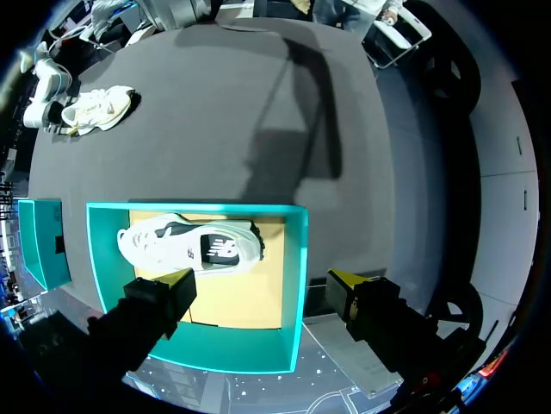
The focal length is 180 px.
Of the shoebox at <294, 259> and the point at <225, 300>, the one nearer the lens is the shoebox at <294, 259>.
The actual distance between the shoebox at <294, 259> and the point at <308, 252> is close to 0.121 m.
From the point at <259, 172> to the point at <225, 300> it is 0.281 m.
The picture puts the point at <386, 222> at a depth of 0.382 m.
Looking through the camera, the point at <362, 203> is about 0.375 m away.
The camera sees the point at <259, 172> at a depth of 0.359 m.
